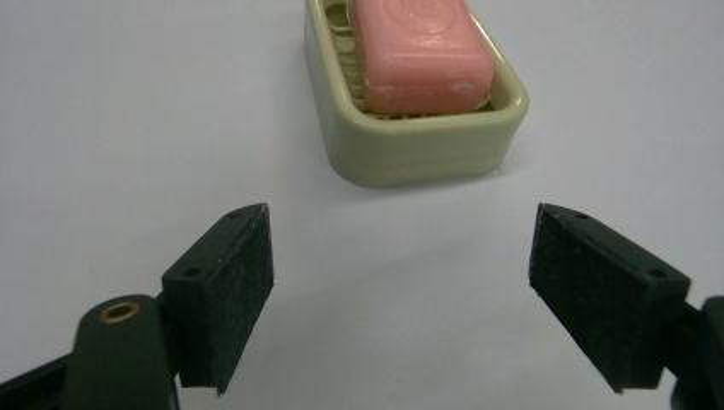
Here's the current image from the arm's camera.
**What's the distance from my viewpoint to the surface at 75,260? Use cm.**
around 13.6 centimetres

**From this vantage point, how far off is the pale beige soap dish located at 410,154? Use cm.**
around 15.2 centimetres

**Find out if the surface at 260,53 is farther than 10 centimetres from the camera
Write 1 for yes and 0 for no.**
1

**Calculate the distance from the surface at 550,64 to the pale beige soap dish located at 410,154. Use cm.**
around 14.2 centimetres

**Distance of the surface at 371,371 from camera < 6 centimetres? Write 1 for yes and 0 for no.**
0

**What distance separates the surface at 405,351 from the camera? Use cm.**
around 12.9 centimetres

**Distance from camera to the surface at 550,64: does it exceed 43 centimetres? Write 1 for yes and 0 for no.**
0

**Which is nearest the camera out of the surface at 58,101 and the surface at 53,21?**
the surface at 58,101

